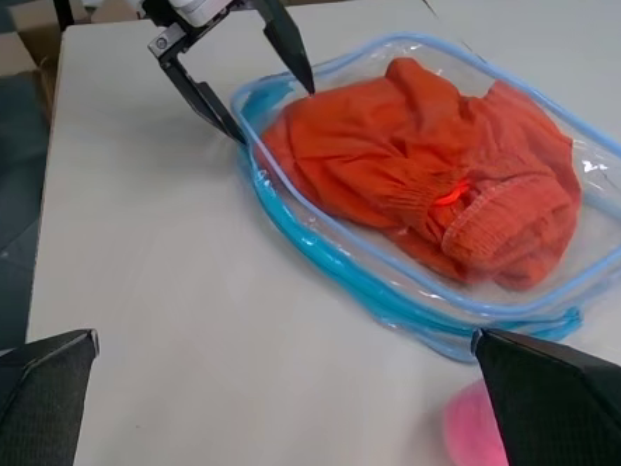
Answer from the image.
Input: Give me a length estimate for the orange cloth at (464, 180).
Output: about 18.4 cm
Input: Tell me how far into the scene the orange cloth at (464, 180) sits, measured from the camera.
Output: about 32.0 cm
